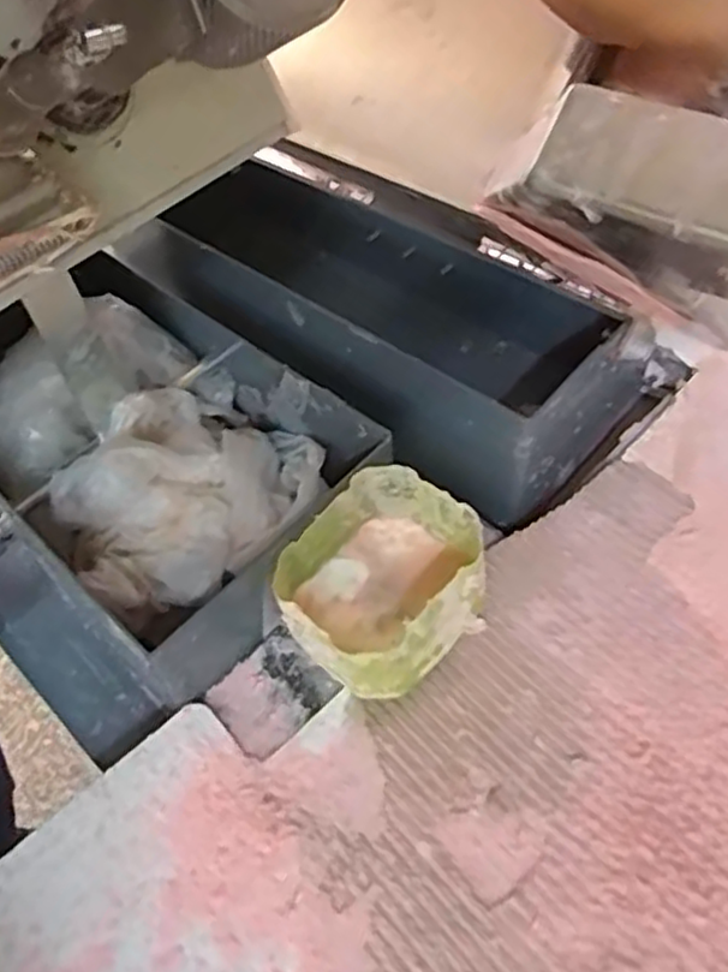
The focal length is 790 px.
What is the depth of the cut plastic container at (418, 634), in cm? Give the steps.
Edges: (468, 505), (317, 665)
Real span ≈ 10.7 cm
Span in pixels = √((468 − 317)² + (665 − 505)²) = 220 px
Depth = focal length × real span ÷ span in pixels = 790 × 10.7 ÷ 220 = 38.4 cm
